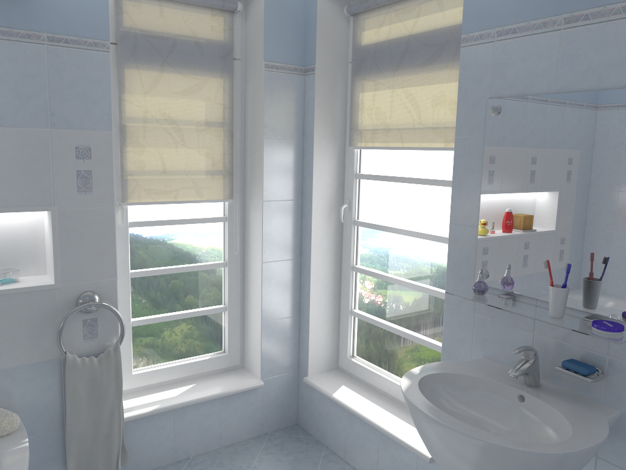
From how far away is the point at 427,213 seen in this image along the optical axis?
2.53 meters

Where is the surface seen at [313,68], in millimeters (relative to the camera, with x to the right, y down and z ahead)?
(2, -874, 2846)

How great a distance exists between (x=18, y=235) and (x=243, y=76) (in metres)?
1.37

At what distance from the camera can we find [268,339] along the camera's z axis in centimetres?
302

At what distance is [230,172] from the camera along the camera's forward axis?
293cm

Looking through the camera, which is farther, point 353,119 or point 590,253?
point 353,119

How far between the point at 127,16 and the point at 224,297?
1.51 metres

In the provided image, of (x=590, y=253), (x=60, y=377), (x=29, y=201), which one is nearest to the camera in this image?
(x=590, y=253)

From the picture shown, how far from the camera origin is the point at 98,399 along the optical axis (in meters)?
2.45

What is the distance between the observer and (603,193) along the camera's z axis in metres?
1.64

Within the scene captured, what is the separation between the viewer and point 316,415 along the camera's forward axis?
120 inches

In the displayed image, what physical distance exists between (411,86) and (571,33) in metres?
0.89

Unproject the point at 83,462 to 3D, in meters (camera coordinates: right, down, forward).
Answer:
(-1.04, 1.03, 2.46)

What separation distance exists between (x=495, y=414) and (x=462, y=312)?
43 cm

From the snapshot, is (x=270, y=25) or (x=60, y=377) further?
(x=270, y=25)

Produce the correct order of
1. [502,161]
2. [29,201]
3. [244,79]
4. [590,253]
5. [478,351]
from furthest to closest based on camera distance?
1. [244,79]
2. [29,201]
3. [478,351]
4. [502,161]
5. [590,253]

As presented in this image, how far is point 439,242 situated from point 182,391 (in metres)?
1.54

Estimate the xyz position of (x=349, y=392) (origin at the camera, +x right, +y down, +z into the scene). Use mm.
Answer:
(194, 840, 2894)

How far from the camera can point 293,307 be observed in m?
3.09

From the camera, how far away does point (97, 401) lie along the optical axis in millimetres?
2451

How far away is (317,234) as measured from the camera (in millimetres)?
2988

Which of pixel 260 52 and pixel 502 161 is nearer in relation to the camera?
pixel 502 161

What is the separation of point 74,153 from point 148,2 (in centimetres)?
83
